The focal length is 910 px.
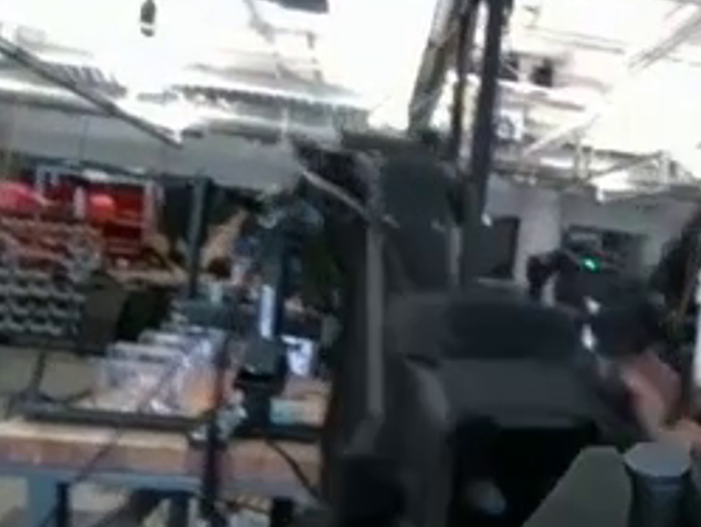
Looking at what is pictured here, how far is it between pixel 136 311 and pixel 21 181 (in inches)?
35.39

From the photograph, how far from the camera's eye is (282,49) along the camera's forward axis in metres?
5.228

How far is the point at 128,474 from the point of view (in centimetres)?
163.5

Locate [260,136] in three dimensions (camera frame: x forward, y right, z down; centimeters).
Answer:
(529.5, -45.1, -68.0)

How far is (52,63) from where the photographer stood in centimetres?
531.4

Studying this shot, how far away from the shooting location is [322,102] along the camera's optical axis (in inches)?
206.26

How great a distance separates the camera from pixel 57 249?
5.298 m

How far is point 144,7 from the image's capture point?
17.082 ft

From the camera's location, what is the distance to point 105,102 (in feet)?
17.521

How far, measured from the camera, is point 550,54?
191.44 inches

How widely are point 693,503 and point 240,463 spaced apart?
1.614 metres

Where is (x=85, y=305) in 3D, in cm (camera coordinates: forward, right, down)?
(524.7, -133.7, 23.6)

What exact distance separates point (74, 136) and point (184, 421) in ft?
12.698

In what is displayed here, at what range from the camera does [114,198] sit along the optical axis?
5.307 meters

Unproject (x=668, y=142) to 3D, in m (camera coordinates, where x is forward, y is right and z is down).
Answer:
(4.764, 1.707, -0.669)

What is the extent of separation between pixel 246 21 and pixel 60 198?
4.438 ft
